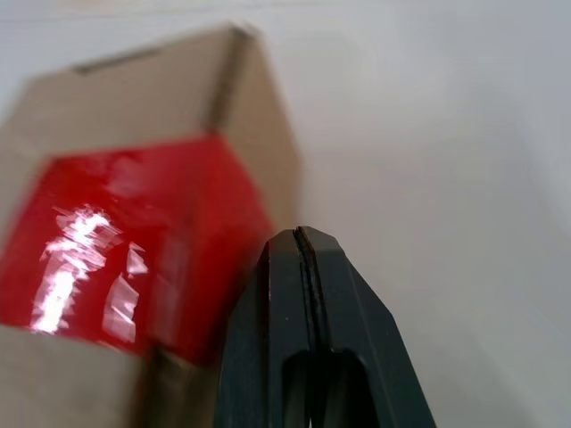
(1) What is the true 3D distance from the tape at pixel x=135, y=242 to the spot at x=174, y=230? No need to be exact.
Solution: 1 centimeter
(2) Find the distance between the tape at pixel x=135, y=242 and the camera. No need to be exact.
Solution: 8 centimeters
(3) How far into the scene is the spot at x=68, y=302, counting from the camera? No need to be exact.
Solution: 8 centimeters
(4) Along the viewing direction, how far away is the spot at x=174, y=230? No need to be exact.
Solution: 7 centimeters
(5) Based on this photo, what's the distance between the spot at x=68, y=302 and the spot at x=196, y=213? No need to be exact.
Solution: 3 centimeters
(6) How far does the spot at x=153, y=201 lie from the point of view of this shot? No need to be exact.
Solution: 8 centimeters
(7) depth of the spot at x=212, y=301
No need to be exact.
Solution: 7 centimeters
